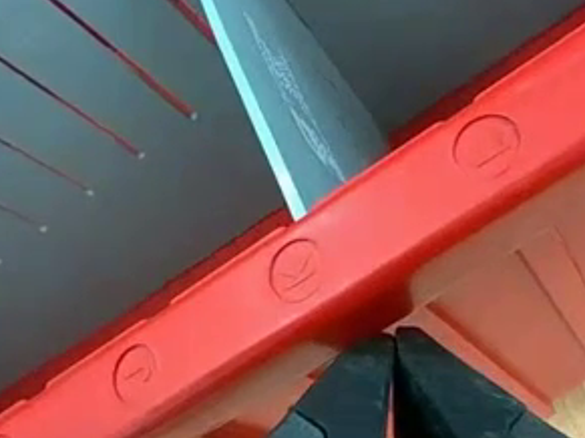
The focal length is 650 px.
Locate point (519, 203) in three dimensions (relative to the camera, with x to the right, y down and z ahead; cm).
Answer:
(3.1, -0.2, 8.6)

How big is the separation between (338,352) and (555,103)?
50mm

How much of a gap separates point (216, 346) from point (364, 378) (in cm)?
2.9

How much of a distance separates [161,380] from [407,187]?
0.163ft

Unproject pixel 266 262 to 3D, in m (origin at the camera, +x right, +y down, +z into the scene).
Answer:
(-0.004, 0.007, 0.103)

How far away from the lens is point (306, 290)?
9.7cm

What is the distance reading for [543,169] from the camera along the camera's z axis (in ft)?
0.277

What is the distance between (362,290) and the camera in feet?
0.305

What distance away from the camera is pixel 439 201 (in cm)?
9.1

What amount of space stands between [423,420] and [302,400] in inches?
0.59

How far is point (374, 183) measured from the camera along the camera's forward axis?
97 millimetres

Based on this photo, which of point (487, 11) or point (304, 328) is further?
point (487, 11)

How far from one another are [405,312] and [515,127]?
0.108 ft

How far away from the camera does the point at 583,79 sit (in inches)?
3.36

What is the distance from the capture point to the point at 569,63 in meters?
0.087

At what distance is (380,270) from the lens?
0.092 m

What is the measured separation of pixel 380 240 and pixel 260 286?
2.1cm

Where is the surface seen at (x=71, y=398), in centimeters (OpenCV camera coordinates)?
(-3.8, 3.1, 11.5)

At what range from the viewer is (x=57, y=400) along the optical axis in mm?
116
